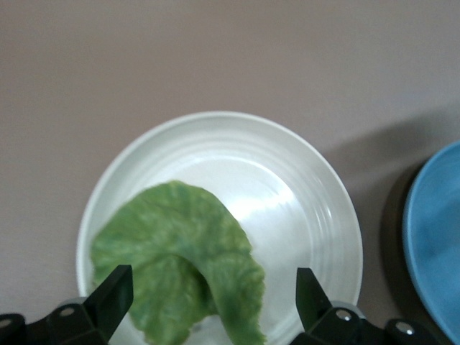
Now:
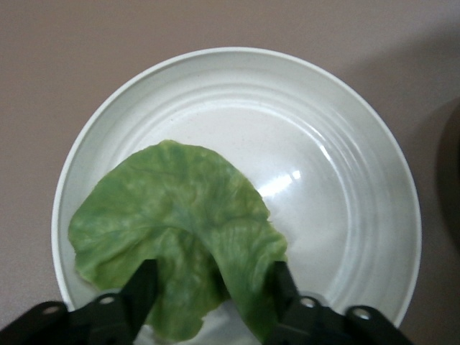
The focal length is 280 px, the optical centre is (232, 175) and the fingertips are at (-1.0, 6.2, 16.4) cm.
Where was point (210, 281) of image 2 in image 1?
[199, 300]
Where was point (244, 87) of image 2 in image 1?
[241, 143]
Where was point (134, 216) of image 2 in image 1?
[145, 243]
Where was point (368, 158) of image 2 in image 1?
[331, 212]
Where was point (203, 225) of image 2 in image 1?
[200, 255]
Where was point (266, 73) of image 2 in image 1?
[259, 134]
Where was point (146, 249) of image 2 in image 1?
[151, 270]
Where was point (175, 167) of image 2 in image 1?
[181, 205]
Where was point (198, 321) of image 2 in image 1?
[186, 331]
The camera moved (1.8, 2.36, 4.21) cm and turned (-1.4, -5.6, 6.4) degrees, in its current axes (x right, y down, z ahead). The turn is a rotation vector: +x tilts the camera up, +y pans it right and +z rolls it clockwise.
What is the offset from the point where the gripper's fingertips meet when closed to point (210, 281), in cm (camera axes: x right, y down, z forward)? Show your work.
Same point in image 1: (199, 300)
Lens distortion: small
Corrected for the turn = (199, 300) rotated by (1.4, 5.6, -6.4) degrees = (240, 293)
Disparity in x = 240 - 210 = 30 px
Pixels from centre = 240 - 232 = 8 px
Depth = (focal length × move right - pixels from centre × move ahead) / disparity = (280 × 1.8 - 8 × 4.21) / 30 = (504 - 33.68) / 30 = 470.32 / 30 = 15.7 cm
Right of the camera = (x - centre x) × depth / focal length = (210 - 232) × 15.7 / 280 = -1.2 cm
Down from the camera = (y - centre y) × depth / focal length = (281 - 175) × 15.7 / 280 = 5.9 cm
Offset = (right, down, depth) - fingertips = (-1.2, 5.9, 15.7) - (-1.0, 6.2, 16.4) = (-0.2, -0.3, -0.7) cm
If I closed now, would that point be between the fingertips? yes
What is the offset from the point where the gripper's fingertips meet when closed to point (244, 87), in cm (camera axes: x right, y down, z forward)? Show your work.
Same point in image 1: (241, 143)
Lens distortion: small
Corrected for the turn = (241, 143) rotated by (1.4, 5.6, -6.4) degrees = (265, 133)
Disparity in y = 133 - 87 = 46 px
Pixels from centre = 133 - 175 = -42 px
Depth = (focal length × move down - pixels from centre × move ahead) / disparity = (280 × 2.36 - (-42) × 4.21) / 46 = (660.8 - (-176.82)) / 46 = 837.62 / 46 = 18.2 cm
Right of the camera = (x - centre x) × depth / focal length = (244 - 232) × 18.2 / 280 = 0.8 cm
Down from the camera = (y - centre y) × depth / focal length = (87 - 175) × 18.2 / 280 = -5.7 cm
Offset = (right, down, depth) - fingertips = (0.8, -5.7, 18.2) - (-1.0, 6.2, 16.4) = (1.8, -11.9, 1.8) cm
If I closed now, would that point be between the fingertips? no
